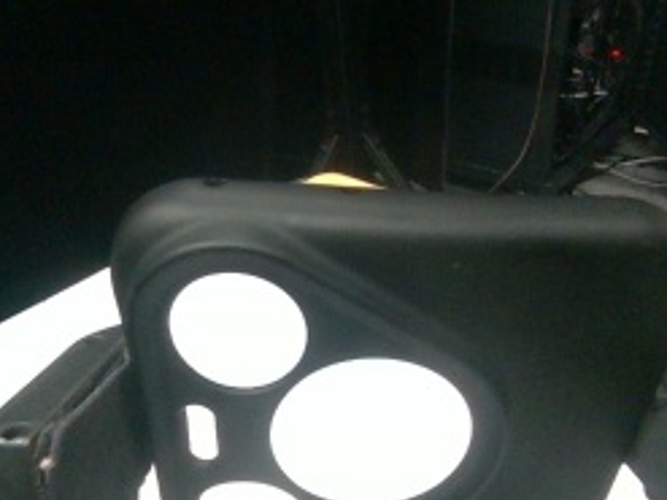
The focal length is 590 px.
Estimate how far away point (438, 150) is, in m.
1.506
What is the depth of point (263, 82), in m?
1.326
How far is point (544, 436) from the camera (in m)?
0.081
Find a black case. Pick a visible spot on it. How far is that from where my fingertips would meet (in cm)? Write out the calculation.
Where the fingertips would meet: at (371, 367), depth ≈ 11.2 cm
Black case: at (527, 293), depth ≈ 7.2 cm
Ahead = object depth - fingertip depth = 7.2 - 11.2 = -4.0 cm
Right of the fingertips ≈ 1.6 cm
Down from the fingertips ≈ -1.2 cm
Distance = √(ahead² + right² + down²) = √((-4.0)² + 1.6² + (-1.2)²) = 4.5 cm
